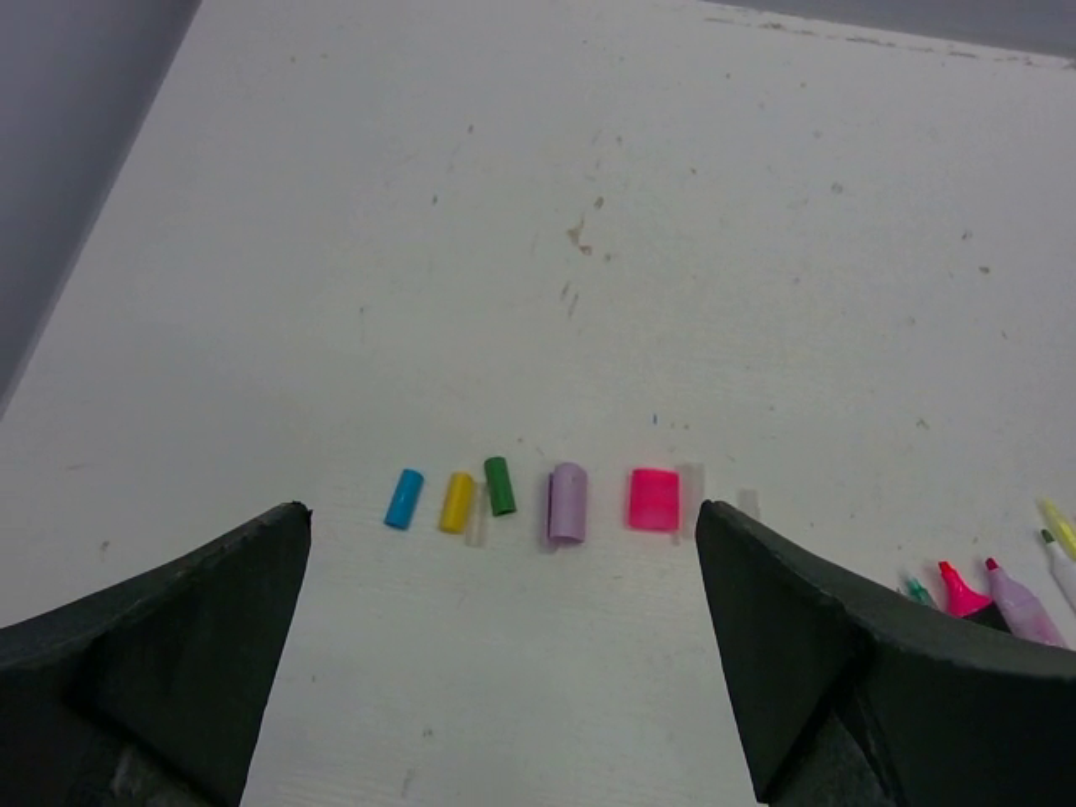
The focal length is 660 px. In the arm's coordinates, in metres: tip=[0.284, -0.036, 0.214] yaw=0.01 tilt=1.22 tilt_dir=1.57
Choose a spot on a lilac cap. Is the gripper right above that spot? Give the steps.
Lilac cap: pixel (565, 528)
Going straight down, the gripper lands at: (517, 602)
Gap right in the picture ~ 0.023 m
Gap up in the picture ~ 0.034 m
Picture right, in the arm's axes = (cos(yaw), sin(yaw)) = (cos(0.01), sin(0.01)) = (1.000, 0.010)
Picture up, in the arm's axes = (-sin(yaw), cos(yaw)) = (-0.010, 1.000)
Move = gap right * picture right + gap up * picture up = 0.023 * (1.000, 0.010) + 0.034 * (-0.010, 1.000) = (0.023, 0.034) m
Goal = tip + move = (0.284, -0.036) + (0.023, 0.034) = (0.307, -0.002) m
Distance to move = sqrt(0.023**2 + 0.034**2) = 0.041 m
Lined up (within 0.02 m)? 0.041 >= 0.02, so no
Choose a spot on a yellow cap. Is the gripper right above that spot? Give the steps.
Yellow cap: pixel (461, 486)
Going straight down, the gripper lands at: (517, 602)
Gap right in the picture ~ -0.030 m
Gap up in the picture ~ 0.058 m
Picture right, in the arm's axes = (cos(yaw), sin(yaw)) = (cos(0.01), sin(0.01)) = (1.000, 0.010)
Picture up, in the arm's axes = (-sin(yaw), cos(yaw)) = (-0.010, 1.000)
Move = gap right * picture right + gap up * picture up = -0.030 * (1.000, 0.010) + 0.058 * (-0.010, 1.000) = (-0.031, 0.058) m
Goal = tip + move = (0.284, -0.036) + (-0.031, 0.058) = (0.253, 0.022) m
Distance to move = sqrt((-0.031)**2 + 0.058**2) = 0.066 m
Lined up (within 0.02 m)? 0.066 >= 0.02, so no
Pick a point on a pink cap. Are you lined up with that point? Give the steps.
Pink cap: pixel (656, 486)
Going straight down, the gripper lands at: (517, 602)
Gap right in the picture ~ 0.073 m
Gap up in the picture ~ 0.058 m
Picture right, in the arm's axes = (cos(yaw), sin(yaw)) = (cos(0.01), sin(0.01)) = (1.000, 0.010)
Picture up, in the arm's axes = (-sin(yaw), cos(yaw)) = (-0.010, 1.000)
Move = gap right * picture right + gap up * picture up = 0.073 * (1.000, 0.010) + 0.058 * (-0.010, 1.000) = (0.072, 0.059) m
Goal = tip + move = (0.284, -0.036) + (0.072, 0.059) = (0.356, 0.023) m
Distance to move = sqrt(0.072**2 + 0.059**2) = 0.093 m
Lined up (within 0.02 m)? 0.093 >= 0.02, so no
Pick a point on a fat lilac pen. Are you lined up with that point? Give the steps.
Fat lilac pen: pixel (1021, 609)
Going straight down, the gripper lands at: (517, 602)
Gap right in the picture ~ 0.259 m
Gap up in the picture ~ -0.006 m
Picture right, in the arm's axes = (cos(yaw), sin(yaw)) = (cos(0.01), sin(0.01)) = (1.000, 0.010)
Picture up, in the arm's axes = (-sin(yaw), cos(yaw)) = (-0.010, 1.000)
Move = gap right * picture right + gap up * picture up = 0.259 * (1.000, 0.010) + (-0.006) * (-0.010, 1.000) = (0.259, -0.003) m
Goal = tip + move = (0.284, -0.036) + (0.259, -0.003) = (0.543, -0.039) m
Distance to move = sqrt(0.259**2 + (-0.003)**2) = 0.259 m
Lined up (within 0.02 m)? 0.259 >= 0.02, so no
